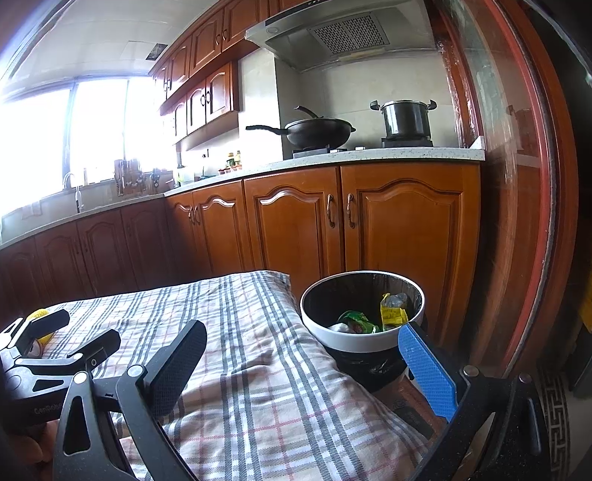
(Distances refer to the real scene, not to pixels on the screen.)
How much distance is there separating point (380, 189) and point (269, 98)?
91.7cm

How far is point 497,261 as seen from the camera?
0.49 m

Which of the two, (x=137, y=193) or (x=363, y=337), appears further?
(x=137, y=193)

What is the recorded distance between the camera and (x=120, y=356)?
25.4cm

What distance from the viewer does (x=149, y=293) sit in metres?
0.48

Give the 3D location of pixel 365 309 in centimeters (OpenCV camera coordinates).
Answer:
(14.1, 13.8, 44.2)

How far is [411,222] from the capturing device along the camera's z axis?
64.0 cm

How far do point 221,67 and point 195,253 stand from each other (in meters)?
1.33

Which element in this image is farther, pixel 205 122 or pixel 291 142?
pixel 205 122

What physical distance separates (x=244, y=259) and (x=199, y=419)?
96.7cm

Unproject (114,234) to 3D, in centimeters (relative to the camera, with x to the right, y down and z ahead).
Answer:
(-121.7, -6.0, 120.1)

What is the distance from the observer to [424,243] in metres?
0.63

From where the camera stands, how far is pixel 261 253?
3.403 feet

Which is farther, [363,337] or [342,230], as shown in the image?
[342,230]

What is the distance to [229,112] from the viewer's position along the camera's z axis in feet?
4.30

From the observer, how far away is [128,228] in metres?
1.28

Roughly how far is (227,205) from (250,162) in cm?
39.5

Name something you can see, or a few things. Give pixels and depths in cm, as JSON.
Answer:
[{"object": "yellow packet", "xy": [393, 311], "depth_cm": 35.3}, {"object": "green wrapper", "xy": [356, 320], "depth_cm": 37.0}]
